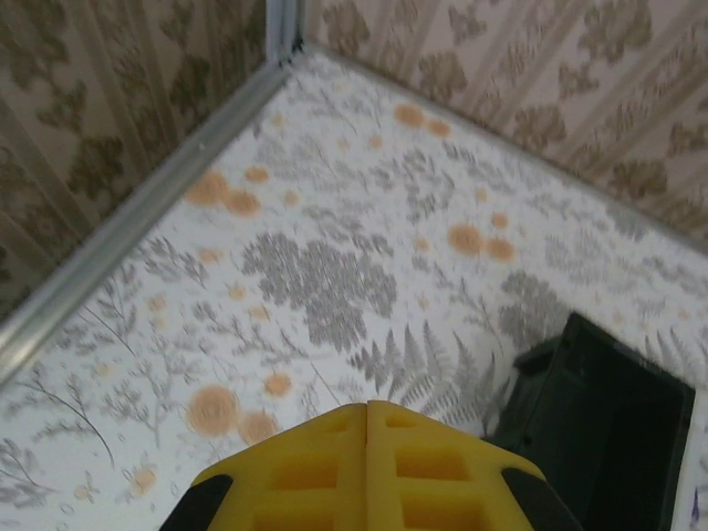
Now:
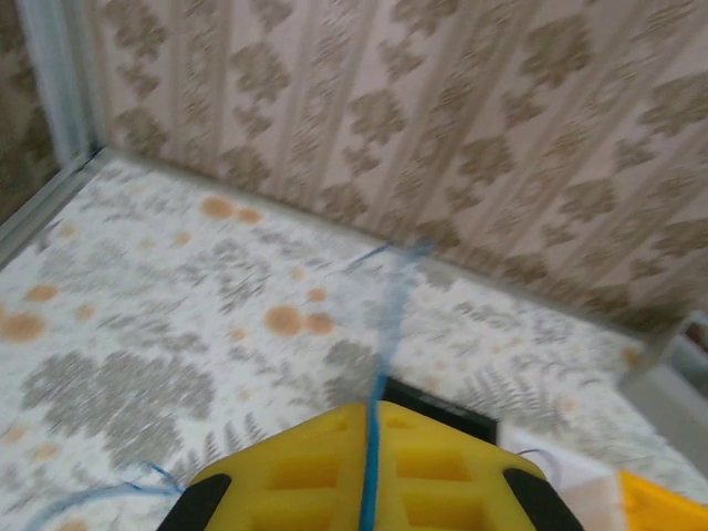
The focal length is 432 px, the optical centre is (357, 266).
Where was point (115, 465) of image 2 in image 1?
[312, 337]
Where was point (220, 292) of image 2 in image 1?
[409, 201]
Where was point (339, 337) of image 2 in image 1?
[517, 267]
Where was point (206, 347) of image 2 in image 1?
[392, 251]
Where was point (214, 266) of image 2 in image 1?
[404, 174]
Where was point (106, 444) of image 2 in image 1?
[306, 318]
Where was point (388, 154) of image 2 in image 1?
[615, 75]
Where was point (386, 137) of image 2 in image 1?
[619, 55]
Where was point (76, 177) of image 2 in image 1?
[283, 69]
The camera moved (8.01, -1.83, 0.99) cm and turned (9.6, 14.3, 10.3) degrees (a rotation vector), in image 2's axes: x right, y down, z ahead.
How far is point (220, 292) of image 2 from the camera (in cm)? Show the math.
In image 1: (409, 201)
Lens distortion: small
Without the rotation = (409, 201) rotated by (-9.6, -14.3, -10.3) degrees = (295, 275)
Disparity in x = 295 − 220 = 75 px
Pixels from centre = 295 − 357 = -62 px
Depth = (focal length × move right − pixels from centre × move ahead) ÷ disparity = (432 × 8.01 − (-62) × 0.99) ÷ 75 = (3460.32 − (-61.38)) ÷ 75 = 3521.7 ÷ 75 = 47.0 cm
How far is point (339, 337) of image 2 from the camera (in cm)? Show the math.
In image 1: (517, 267)
Lens distortion: small
Without the rotation = (517, 267) rotated by (-9.6, -14.3, -10.3) degrees = (408, 320)
Disparity in x = 408 − 339 = 69 px
Pixels from centre = 408 − 357 = 51 px
Depth = (focal length × move right − pixels from centre × move ahead) ÷ disparity = (432 × 8.01 − 51 × 0.99) ÷ 69 = (3460.32 − 50.49) ÷ 69 = 3409.83 ÷ 69 = 49.4 cm
